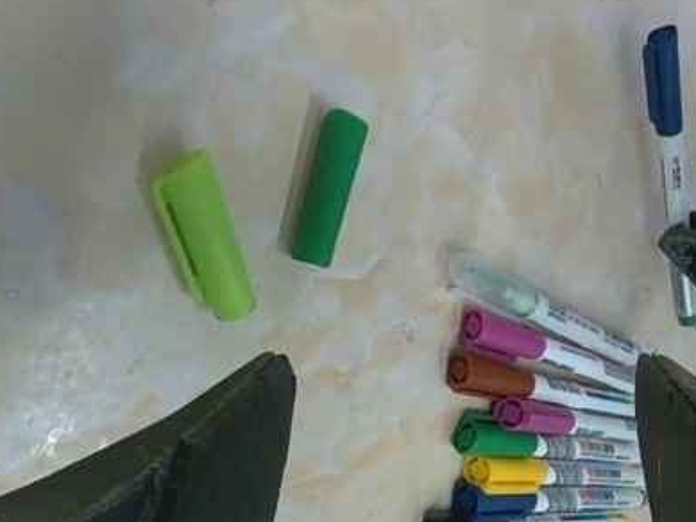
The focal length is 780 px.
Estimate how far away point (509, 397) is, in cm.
28.4
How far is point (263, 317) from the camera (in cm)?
20.8
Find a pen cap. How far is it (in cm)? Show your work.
Position in the image: (188, 193)
Endpoints: (177, 162), (229, 318)
Size in pixels = sqrt((229 - 177)^2 + (318 - 162)^2) = 164 px
True size ≈ 4.0 cm
Depth = focal length * true size / size in pixels = 780 * 4.0 / 164 = 19.0 cm
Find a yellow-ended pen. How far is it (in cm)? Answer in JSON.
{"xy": [498, 474], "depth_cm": 28.0}
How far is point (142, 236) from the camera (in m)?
0.179
